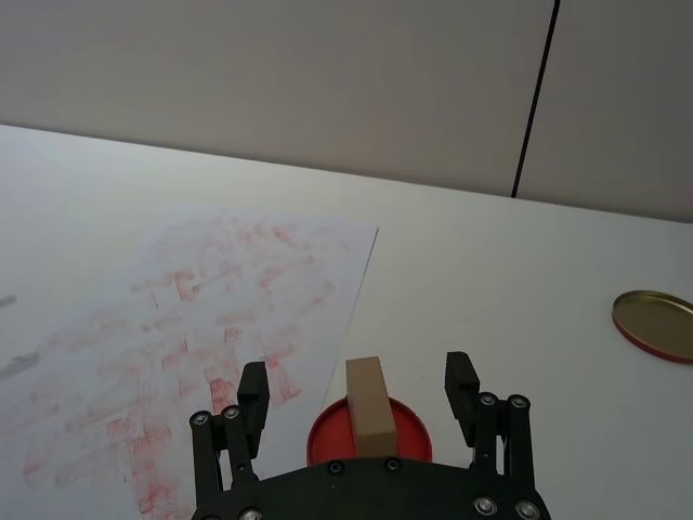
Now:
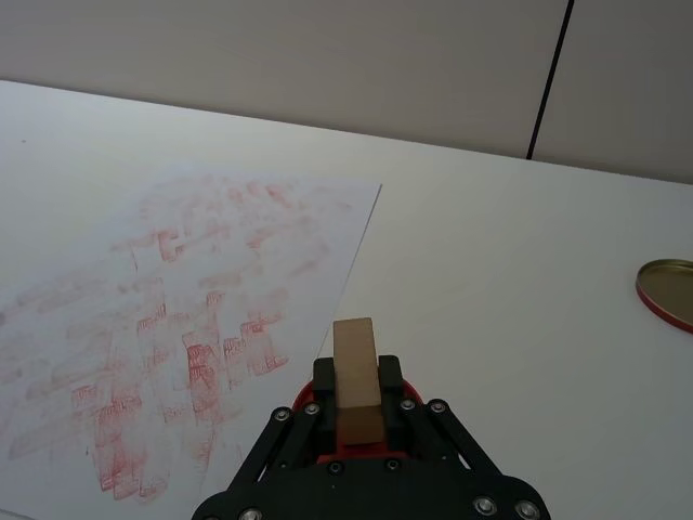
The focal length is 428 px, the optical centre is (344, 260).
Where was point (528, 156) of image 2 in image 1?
[513, 194]
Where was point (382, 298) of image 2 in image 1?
[384, 332]
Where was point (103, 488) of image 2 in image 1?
[142, 511]
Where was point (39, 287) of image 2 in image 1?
[68, 327]
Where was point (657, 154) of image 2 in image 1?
[628, 193]
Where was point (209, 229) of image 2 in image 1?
[222, 269]
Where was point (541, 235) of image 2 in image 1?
[527, 270]
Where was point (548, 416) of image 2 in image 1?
[536, 437]
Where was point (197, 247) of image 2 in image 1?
[212, 287]
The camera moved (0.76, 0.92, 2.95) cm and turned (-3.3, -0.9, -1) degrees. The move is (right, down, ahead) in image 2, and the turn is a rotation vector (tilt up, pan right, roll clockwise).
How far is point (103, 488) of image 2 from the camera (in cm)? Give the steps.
Match in image 1: (142, 511)
Lens distortion: small
With the camera's turn undone = (142, 511) rotated by (3.3, 0.9, 1) degrees = (152, 474)
Disparity in x = 152 - 103 = 49 px
Pixels from centre = 152 - 344 = -192 px
Depth = (focal length * move right - pixels from centre * move ahead) / disparity = (428 * 0.76 - (-192) * 2.95) / 49 = (325.28 - (-566.4)) / 49 = 891.68 / 49 = 18.2 cm
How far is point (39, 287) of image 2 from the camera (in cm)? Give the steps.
Match in image 1: (68, 327)
Lens distortion: small
With the camera's turn undone = (68, 327) rotated by (3.3, 0.9, 1) degrees = (78, 297)
Disparity in x = 78 - 39 = 39 px
Pixels from centre = 78 - 344 = -266 px
Depth = (focal length * move right - pixels from centre * move ahead) / disparity = (428 * 0.76 - (-266) * 2.95) / 39 = (325.28 - (-784.7)) / 39 = 1109.98 / 39 = 28.5 cm
